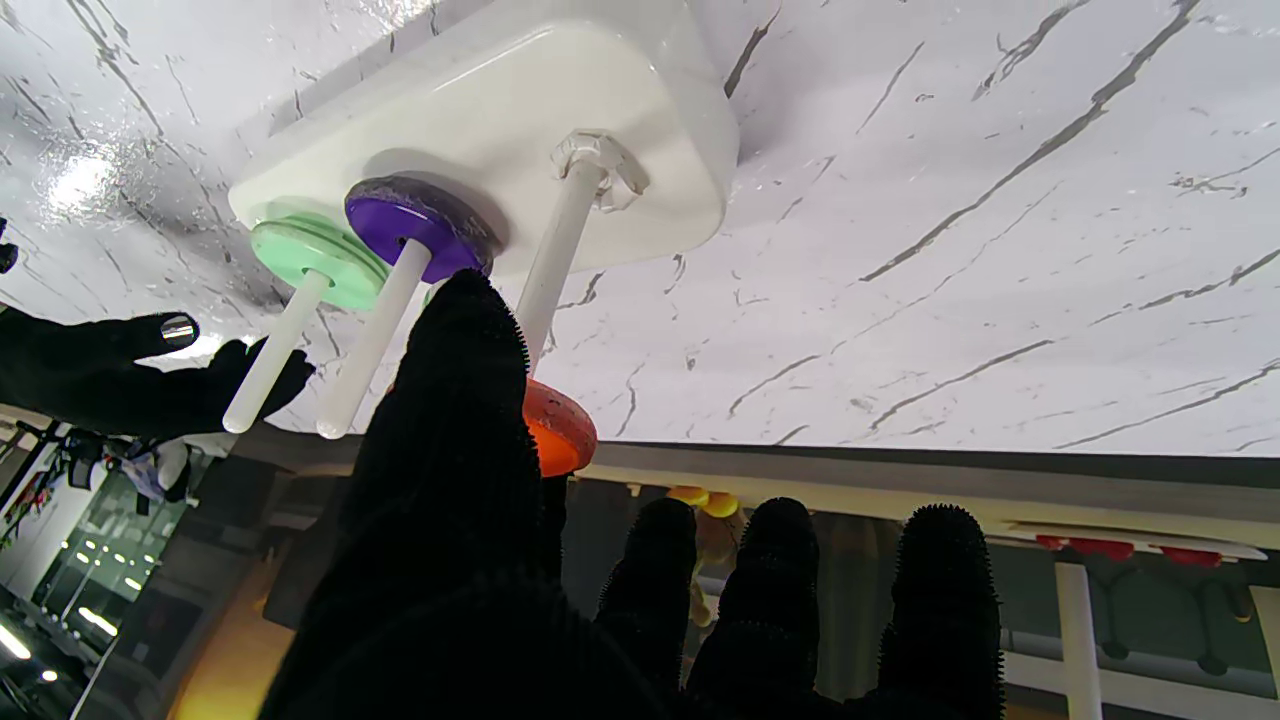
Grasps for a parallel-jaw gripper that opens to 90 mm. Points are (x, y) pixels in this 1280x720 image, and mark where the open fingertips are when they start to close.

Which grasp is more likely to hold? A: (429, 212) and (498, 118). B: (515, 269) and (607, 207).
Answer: B

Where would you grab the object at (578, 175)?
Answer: [[516, 196], [619, 273]]

